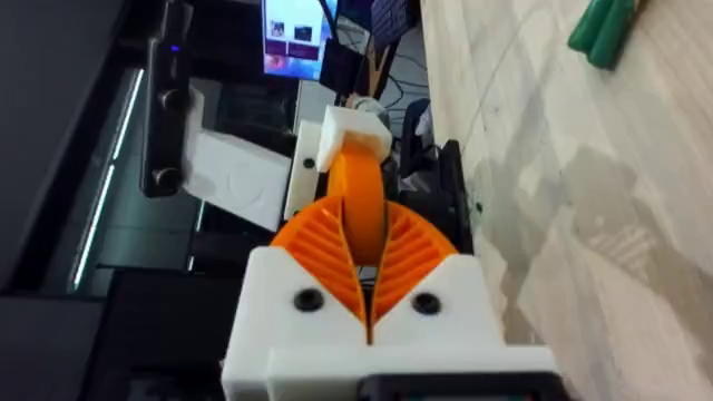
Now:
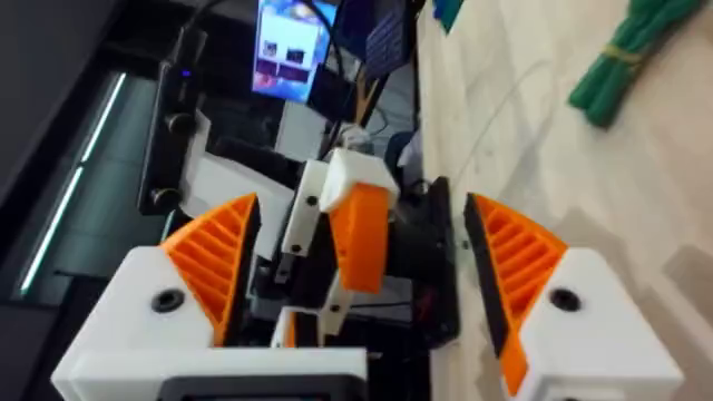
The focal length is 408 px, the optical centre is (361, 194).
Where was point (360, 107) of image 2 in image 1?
[373, 79]
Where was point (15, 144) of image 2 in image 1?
[47, 148]
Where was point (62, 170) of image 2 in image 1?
[96, 169]
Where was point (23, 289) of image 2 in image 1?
[76, 283]
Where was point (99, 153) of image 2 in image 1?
[128, 150]
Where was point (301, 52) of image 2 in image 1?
[309, 29]
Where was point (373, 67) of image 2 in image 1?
[380, 35]
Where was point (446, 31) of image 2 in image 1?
out of view
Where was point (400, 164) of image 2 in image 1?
[418, 133]
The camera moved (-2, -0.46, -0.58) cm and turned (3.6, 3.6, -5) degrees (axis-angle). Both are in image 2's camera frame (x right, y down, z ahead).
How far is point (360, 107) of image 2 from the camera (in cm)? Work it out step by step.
Same point in image 1: (373, 79)
Lens distortion: small
Without the rotation = (373, 79) rotated by (-3.6, -3.6, 5) degrees = (356, 107)
Parallax in x = 356 - 360 = -4 px, too small to triangulate
Estimated depth ≈ 196.8 cm
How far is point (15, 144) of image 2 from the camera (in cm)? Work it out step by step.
Same point in image 1: (47, 148)
Lens distortion: small
Without the rotation = (47, 148) rotated by (-3.6, -3.6, 5) degrees = (11, 143)
Parallax in x = 11 - 15 = -4 px, too small to triangulate
Estimated depth ≈ 242.1 cm
